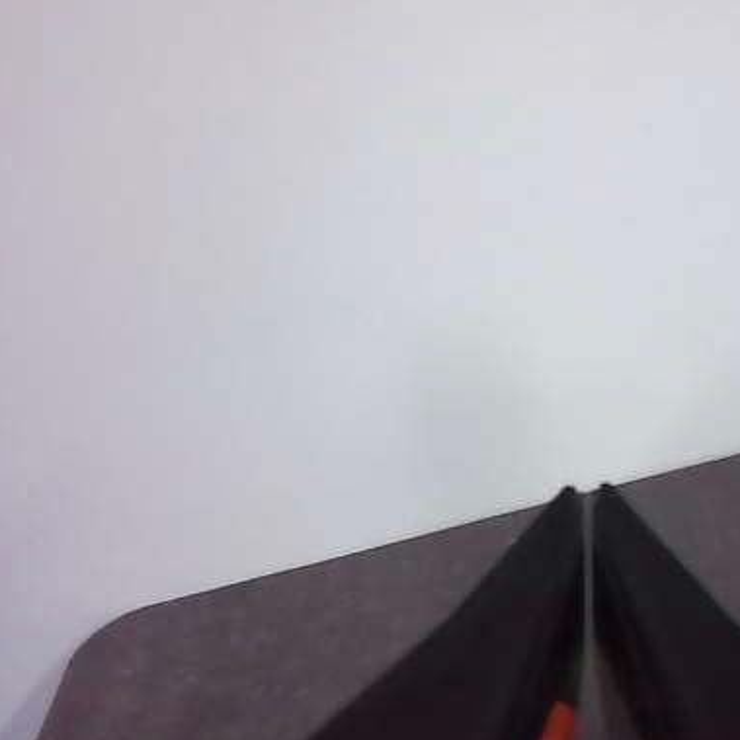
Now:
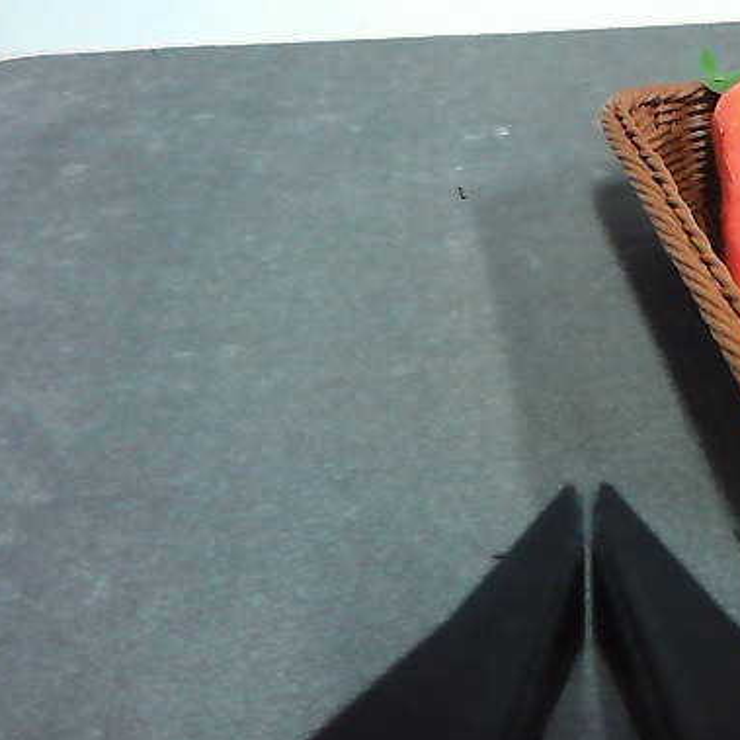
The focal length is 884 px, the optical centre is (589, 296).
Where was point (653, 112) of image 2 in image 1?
hidden
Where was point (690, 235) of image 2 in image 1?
out of view
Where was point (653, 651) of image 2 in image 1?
on the gripper
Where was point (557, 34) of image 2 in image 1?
[583, 498]
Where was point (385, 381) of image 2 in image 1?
out of view
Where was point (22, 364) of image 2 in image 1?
out of view
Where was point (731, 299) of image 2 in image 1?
out of view
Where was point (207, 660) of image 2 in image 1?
out of view
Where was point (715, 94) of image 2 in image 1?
out of view
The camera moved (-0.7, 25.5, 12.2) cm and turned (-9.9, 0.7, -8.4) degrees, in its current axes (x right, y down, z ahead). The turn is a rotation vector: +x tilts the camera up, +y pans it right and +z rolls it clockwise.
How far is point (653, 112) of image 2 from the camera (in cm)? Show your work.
Same point in image 1: hidden, so can't triangulate
Depth ≈ 42.7 cm
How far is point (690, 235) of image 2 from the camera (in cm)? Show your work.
Same point in image 1: out of view, so can't triangulate
Depth ≈ 31.0 cm
